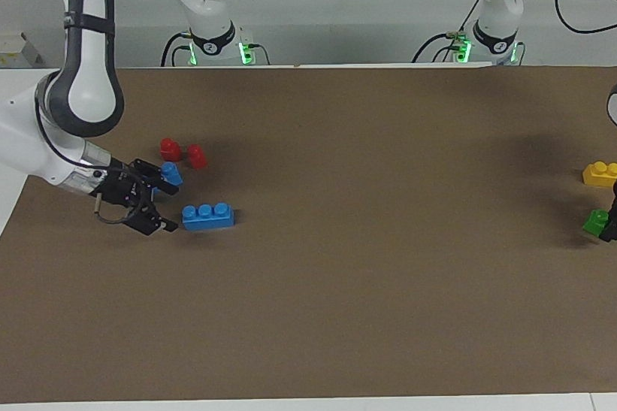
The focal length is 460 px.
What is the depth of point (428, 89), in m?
1.207
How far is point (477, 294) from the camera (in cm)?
89.3
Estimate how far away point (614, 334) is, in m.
0.850
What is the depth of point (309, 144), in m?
1.091
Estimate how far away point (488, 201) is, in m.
1.013
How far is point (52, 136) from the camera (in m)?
0.713
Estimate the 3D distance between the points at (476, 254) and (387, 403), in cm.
33.3
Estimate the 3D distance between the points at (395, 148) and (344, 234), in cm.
25.6
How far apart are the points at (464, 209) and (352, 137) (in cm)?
31.0
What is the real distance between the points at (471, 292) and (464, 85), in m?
0.557
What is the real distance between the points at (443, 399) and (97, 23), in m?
0.815
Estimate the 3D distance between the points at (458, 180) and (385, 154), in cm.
17.7
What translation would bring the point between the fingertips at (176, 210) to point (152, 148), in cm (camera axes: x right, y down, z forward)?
-11.6, -12.5, 15.5
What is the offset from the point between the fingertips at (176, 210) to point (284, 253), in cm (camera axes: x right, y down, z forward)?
21.2, 9.0, 1.6
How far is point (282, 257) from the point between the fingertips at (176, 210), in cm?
23.2
